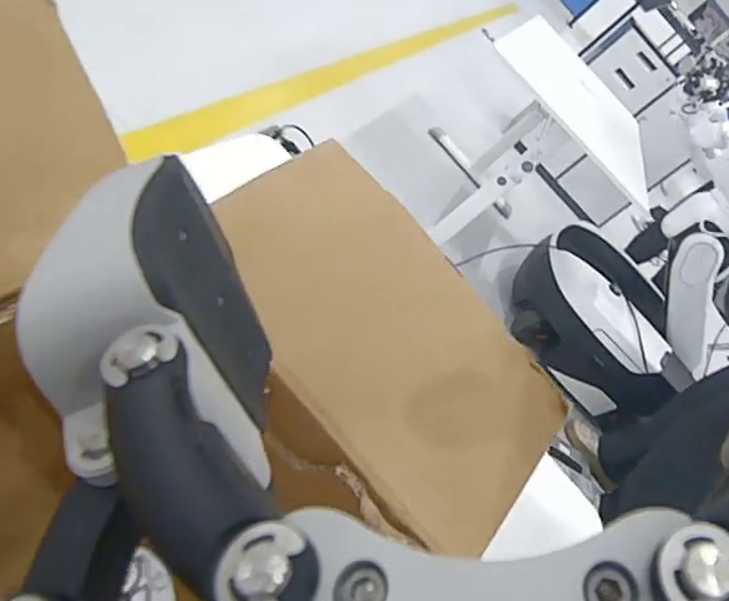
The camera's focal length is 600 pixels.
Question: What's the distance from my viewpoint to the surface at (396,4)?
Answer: Maybe 2.99 meters.

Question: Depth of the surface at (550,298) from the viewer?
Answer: Estimated at 1.84 meters.

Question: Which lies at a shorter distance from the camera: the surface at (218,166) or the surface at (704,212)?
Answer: The surface at (218,166) is nearer the lens.

